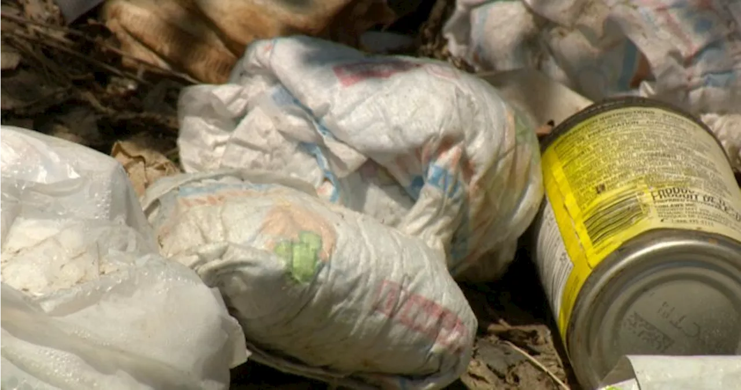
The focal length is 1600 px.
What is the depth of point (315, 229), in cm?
67.4
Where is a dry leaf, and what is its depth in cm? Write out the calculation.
Location: (142, 163)
Edges: (113, 145), (171, 175)
Apparent span = √((171 − 113)² + (175 − 145)²) = 65 px
True span ≈ 3.2 cm
Distance = focal length × true span ÷ apparent span = 1600 × 3.2 ÷ 65 = 78.8 cm
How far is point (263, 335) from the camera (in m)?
0.68
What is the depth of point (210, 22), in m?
0.85
